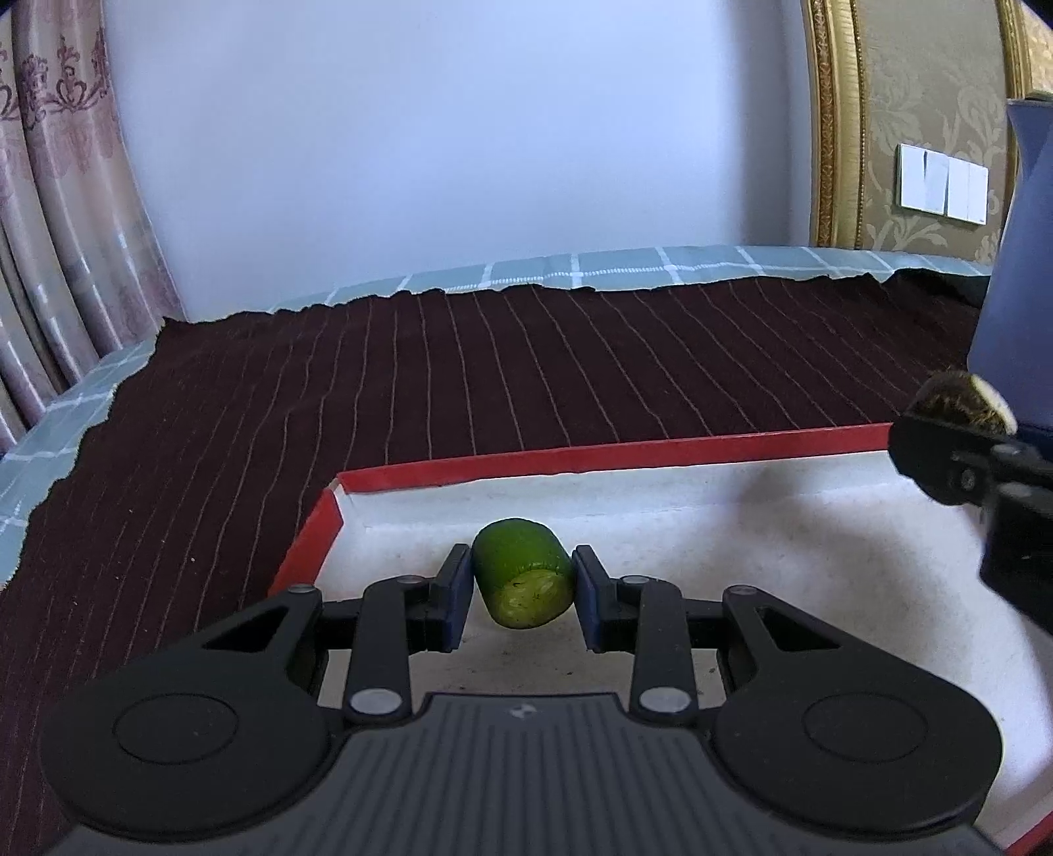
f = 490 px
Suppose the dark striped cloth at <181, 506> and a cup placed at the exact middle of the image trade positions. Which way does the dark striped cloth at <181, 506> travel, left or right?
right

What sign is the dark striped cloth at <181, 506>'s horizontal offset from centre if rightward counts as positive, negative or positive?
negative

